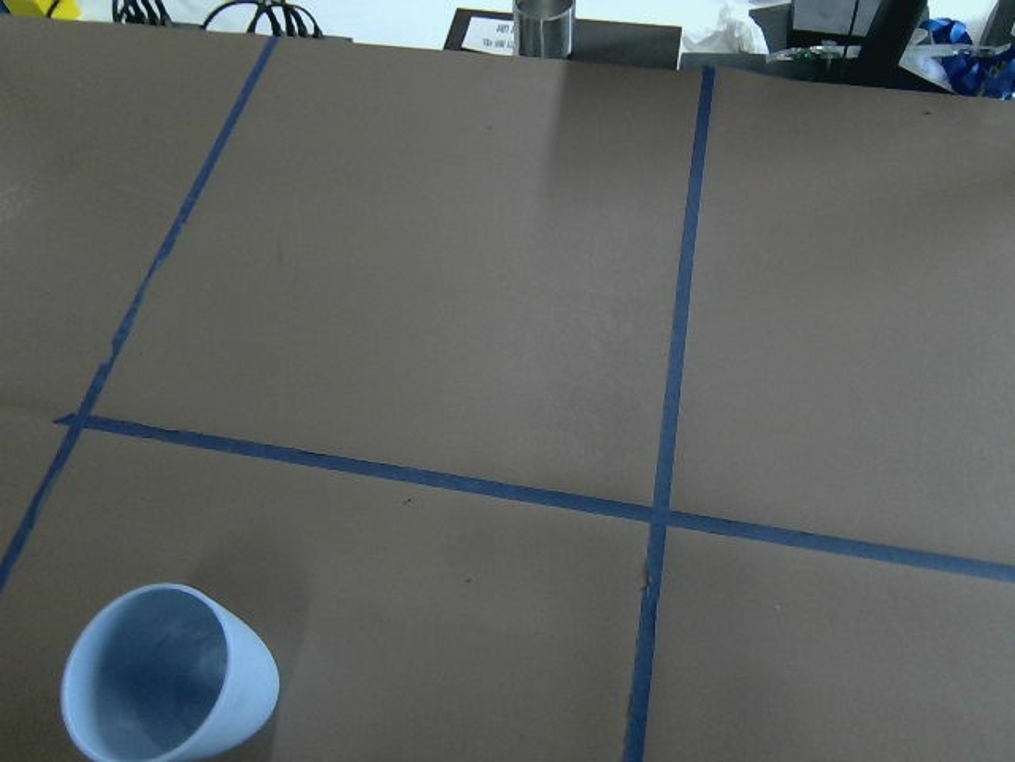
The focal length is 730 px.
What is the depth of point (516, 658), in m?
0.424
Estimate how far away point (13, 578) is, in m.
0.458
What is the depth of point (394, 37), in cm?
72.9
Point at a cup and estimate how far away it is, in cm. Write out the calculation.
Position in the image: (170, 681)
Endpoints: (64, 673), (276, 673)
Span in the image = 276 - 64 = 212 px
True span: about 10.6 cm
Depth = focal length * true span / span in the image = 730 * 10.6 / 212 = 36.5 cm
